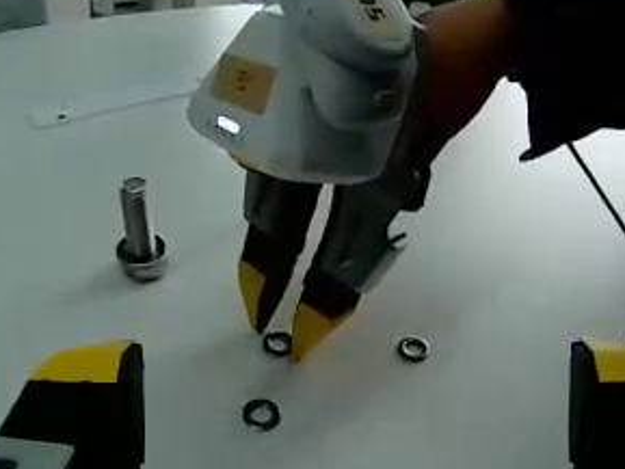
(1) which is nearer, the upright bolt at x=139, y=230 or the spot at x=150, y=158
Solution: The upright bolt at x=139, y=230.
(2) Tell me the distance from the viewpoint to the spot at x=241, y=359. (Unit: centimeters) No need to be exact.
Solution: About 25 cm.
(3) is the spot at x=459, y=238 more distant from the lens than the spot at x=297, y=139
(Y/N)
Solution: Y.
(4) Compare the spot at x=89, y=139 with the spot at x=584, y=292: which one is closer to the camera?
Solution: The spot at x=584, y=292.
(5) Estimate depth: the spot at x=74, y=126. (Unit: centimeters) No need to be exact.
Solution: About 46 cm.
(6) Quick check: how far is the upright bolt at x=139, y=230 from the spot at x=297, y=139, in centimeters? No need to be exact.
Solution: About 18 cm.
